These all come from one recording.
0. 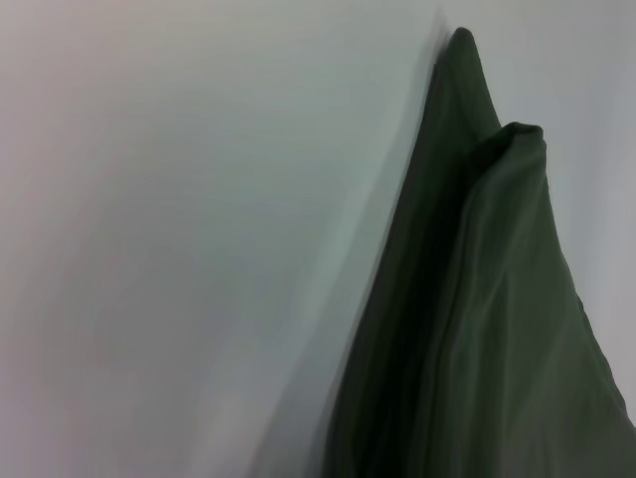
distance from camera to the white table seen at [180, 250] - 13.6 centimetres.
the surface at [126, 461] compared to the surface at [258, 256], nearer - The surface at [126, 461].
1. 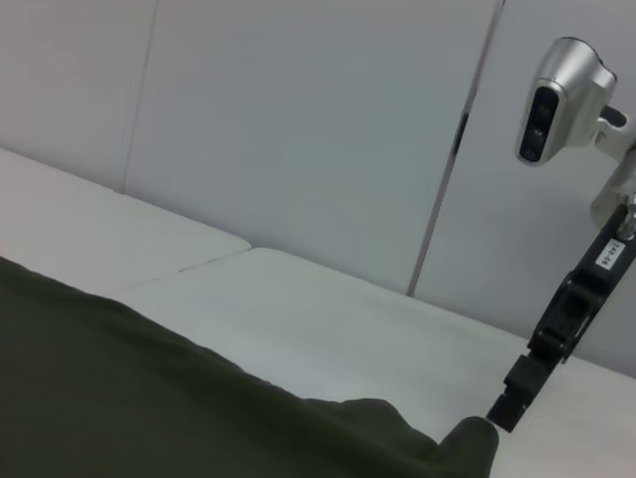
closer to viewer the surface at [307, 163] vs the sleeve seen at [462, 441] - The sleeve seen at [462, 441].
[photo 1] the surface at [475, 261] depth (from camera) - 79.3 centimetres.
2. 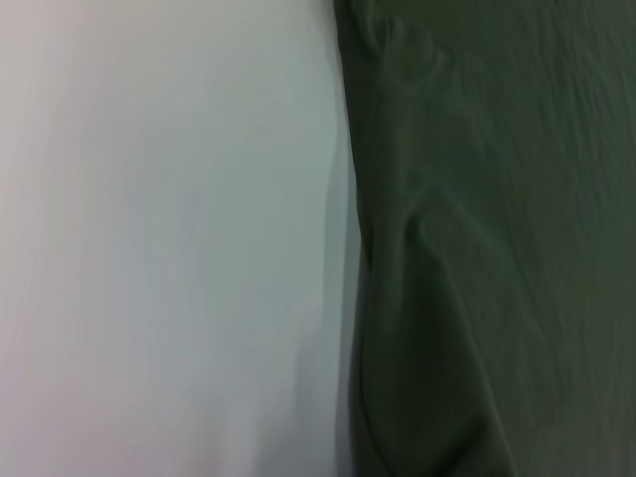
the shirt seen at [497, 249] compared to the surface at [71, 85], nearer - The surface at [71, 85].
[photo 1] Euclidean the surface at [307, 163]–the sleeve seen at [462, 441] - 39.8 centimetres.
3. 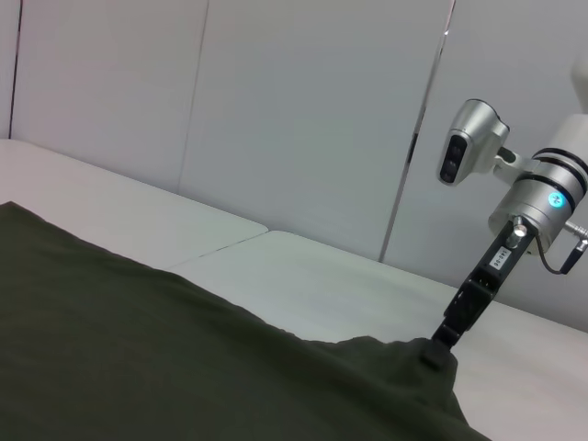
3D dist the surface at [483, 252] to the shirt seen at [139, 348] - 49.6 centimetres.
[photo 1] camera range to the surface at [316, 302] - 72.6 centimetres.
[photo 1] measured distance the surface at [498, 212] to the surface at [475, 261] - 5.3 centimetres.
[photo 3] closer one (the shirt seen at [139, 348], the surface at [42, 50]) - The shirt seen at [139, 348].
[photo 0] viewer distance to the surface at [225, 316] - 14.7 centimetres.
